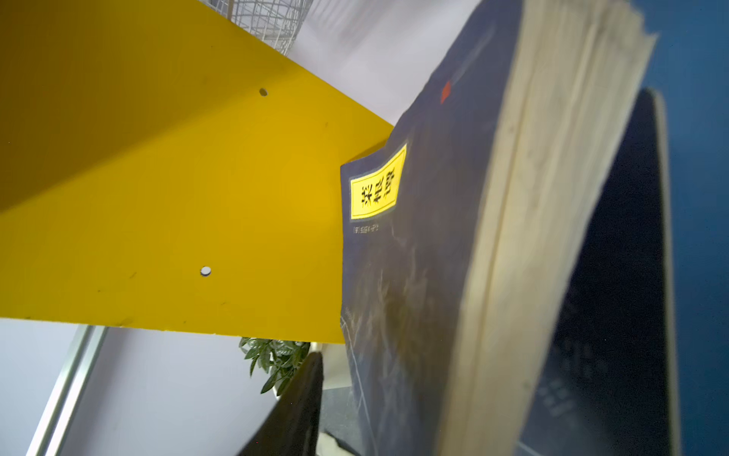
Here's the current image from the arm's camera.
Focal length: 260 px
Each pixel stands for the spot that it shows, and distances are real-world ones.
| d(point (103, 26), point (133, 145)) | 7 centimeters. |
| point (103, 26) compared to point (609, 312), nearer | Point (609, 312). |
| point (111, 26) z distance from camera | 15 centimeters. |
